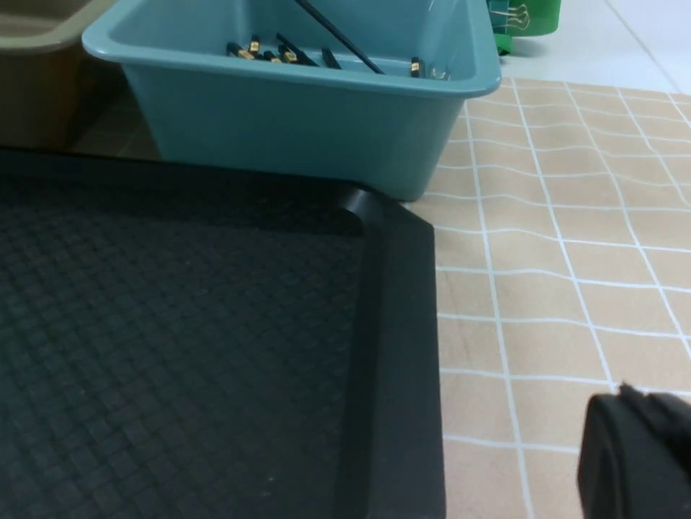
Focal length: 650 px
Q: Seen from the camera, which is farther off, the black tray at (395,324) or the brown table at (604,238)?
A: brown table
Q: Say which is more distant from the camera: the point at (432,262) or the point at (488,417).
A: point at (432,262)
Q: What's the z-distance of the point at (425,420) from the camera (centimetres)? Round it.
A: 25
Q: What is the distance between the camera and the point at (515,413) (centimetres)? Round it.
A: 29
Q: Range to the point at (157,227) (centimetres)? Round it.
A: 38
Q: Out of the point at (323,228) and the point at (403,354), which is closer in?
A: point at (403,354)
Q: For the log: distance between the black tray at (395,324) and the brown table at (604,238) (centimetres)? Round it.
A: 18
